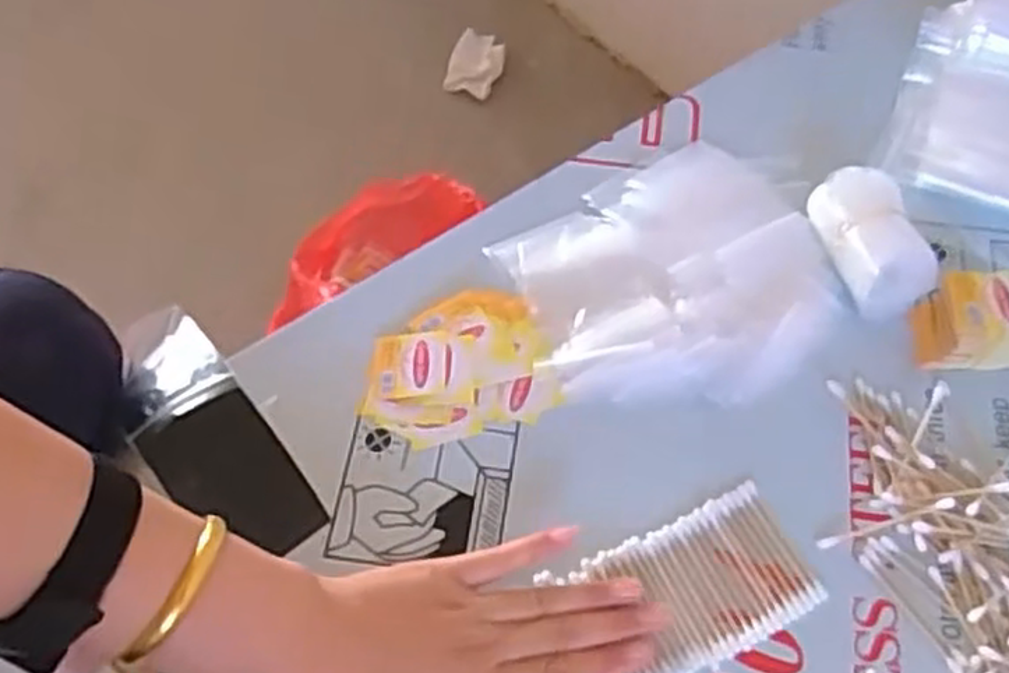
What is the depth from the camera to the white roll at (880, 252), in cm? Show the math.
Opposite edges: (833, 171), (910, 308)
True span across the line of sight: about 9.3 cm
Span in the image = sqrt((910 - 833)^2 + (308 - 171)^2) = 157 px
Focal length: about 960 px
Distance = focal length * true span / span in the image = 960 * 9.3 / 157 = 56.9 cm
